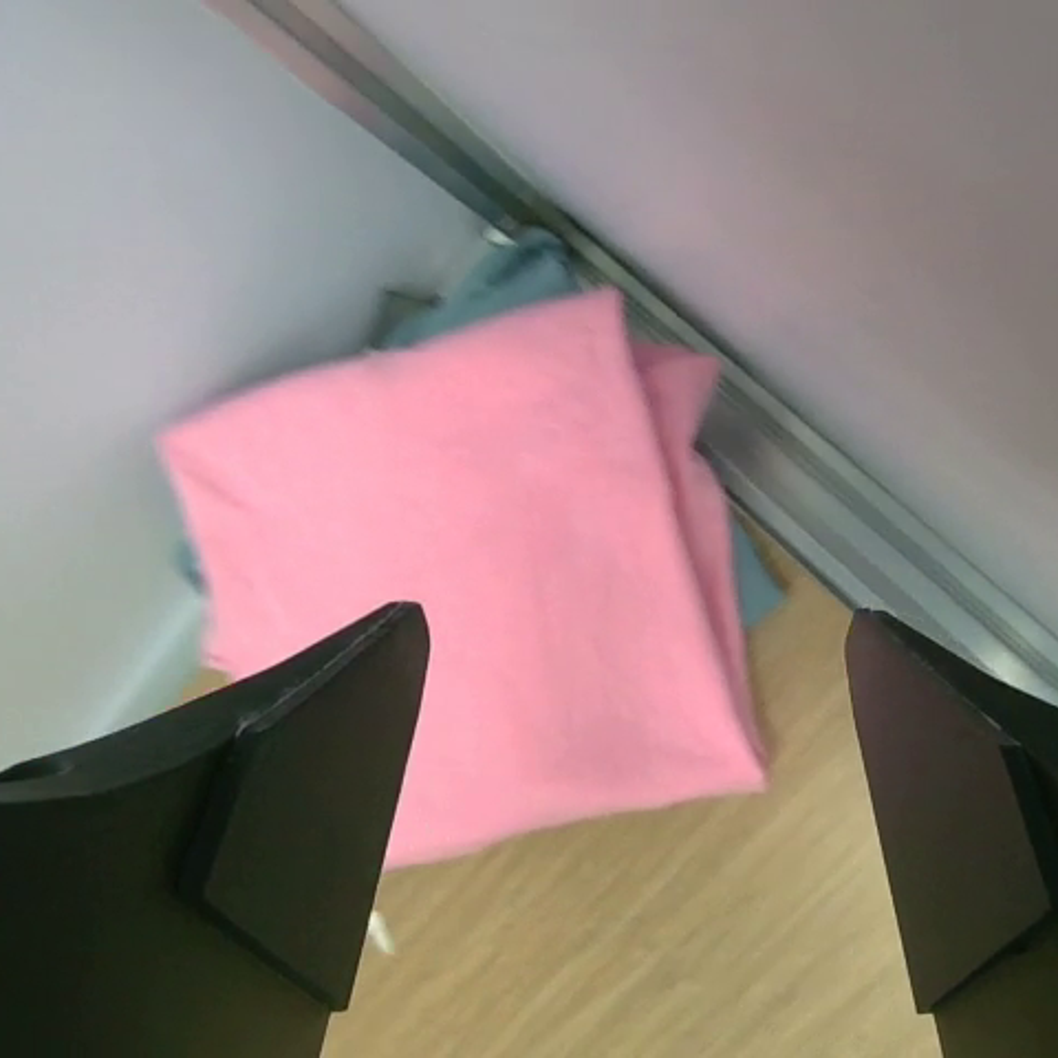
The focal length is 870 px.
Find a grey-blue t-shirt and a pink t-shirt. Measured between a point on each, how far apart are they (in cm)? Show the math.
Grey-blue t-shirt: pixel (514, 276), depth ≈ 40.1 cm
Pink t-shirt: pixel (466, 563), depth ≈ 37.1 cm
Difference across the image ≈ 13.3 cm
Depth difference = 40.1 - 37.1 = 3.0 cm
Distance = sqrt(difference across the image^2 + depth difference^2) = sqrt(13.3^2 + 3.0^2) = 13.6 cm
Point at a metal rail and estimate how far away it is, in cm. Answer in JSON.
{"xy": [818, 474], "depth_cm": 39.2}
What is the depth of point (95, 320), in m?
0.35
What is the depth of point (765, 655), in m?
0.39
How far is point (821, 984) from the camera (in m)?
0.37
